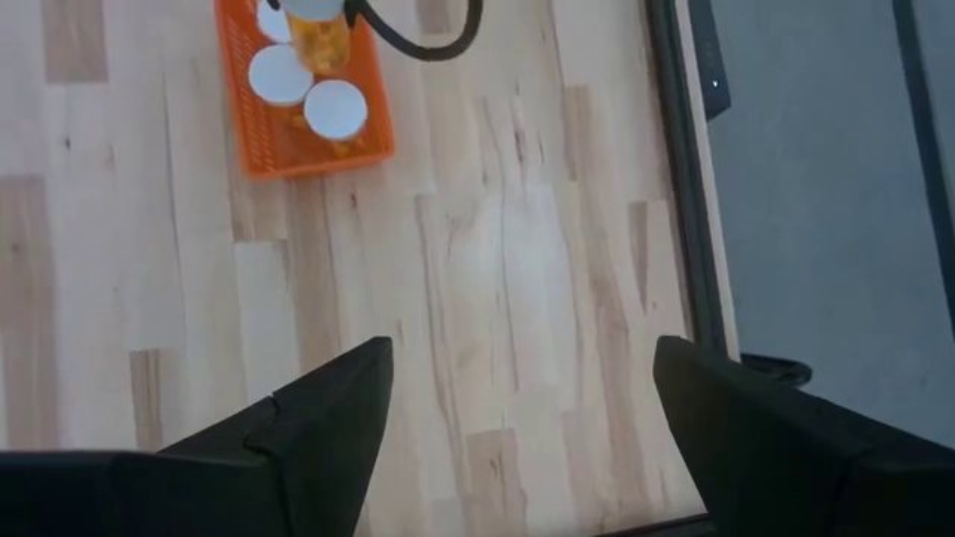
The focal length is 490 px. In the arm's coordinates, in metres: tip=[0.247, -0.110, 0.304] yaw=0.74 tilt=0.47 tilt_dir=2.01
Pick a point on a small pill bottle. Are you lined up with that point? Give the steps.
Small pill bottle: at (317, 42)
Spot straight below the gripper: (436, 326)
Gap right in the image: about -0.086 m
Gap up in the image: about 0.184 m
Image right, in the arm's axes = (cos(yaw), sin(yaw)) = (cos(0.74), sin(0.74)) = (0.738, 0.674)
Image up, in the arm's axes = (-sin(yaw), cos(yaw)) = (-0.674, 0.738)
Move = gap right * image right + gap up * image up = -0.086 * (0.738, 0.674) + 0.184 * (-0.674, 0.738) = (-0.187, 0.078) m
Target = tip + move = (0.247, -0.110) + (-0.187, 0.078) = (0.060, -0.032) m
Length of the move = sqrt((-0.187)^2 + 0.078^2) = 0.203 m
Lined up (within 0.02 m)? 0.203 >= 0.02, so no
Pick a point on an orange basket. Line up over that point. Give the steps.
Orange basket: at (284, 151)
Spot straight below the gripper: (436, 326)
Gap right in the image: about -0.130 m
Gap up in the image: about 0.147 m
Image right, in the arm's axes = (cos(yaw), sin(yaw)) = (cos(0.74), sin(0.74)) = (0.738, 0.674)
Image up, in the arm's axes = (-sin(yaw), cos(yaw)) = (-0.674, 0.738)
Move = gap right * image right + gap up * image up = -0.130 * (0.738, 0.674) + 0.147 * (-0.674, 0.738) = (-0.195, 0.021) m
Target = tip + move = (0.247, -0.110) + (-0.195, 0.021) = (0.052, -0.089) m
Length of the move = sqrt((-0.195)^2 + 0.021^2) = 0.196 m
Lined up before moving (within 0.02 m)? 0.196 >= 0.02, so no
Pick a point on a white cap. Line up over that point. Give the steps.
White cap: at (336, 106)
Spot straight below the gripper: (436, 326)
Gap right in the image: about -0.080 m
Gap up in the image: about 0.162 m
Image right, in the arm's axes = (cos(yaw), sin(yaw)) = (cos(0.74), sin(0.74)) = (0.738, 0.674)
Image up, in the arm's axes = (-sin(yaw), cos(yaw)) = (-0.674, 0.738)
Move = gap right * image right + gap up * image up = -0.080 * (0.738, 0.674) + 0.162 * (-0.674, 0.738) = (-0.168, 0.066) m
Target = tip + move = (0.247, -0.110) + (-0.168, 0.066) = (0.079, -0.044) m
Length of the move = sqrt((-0.168)^2 + 0.066^2) = 0.180 m
Lined up before moving (within 0.02 m)? 0.180 >= 0.02, so no
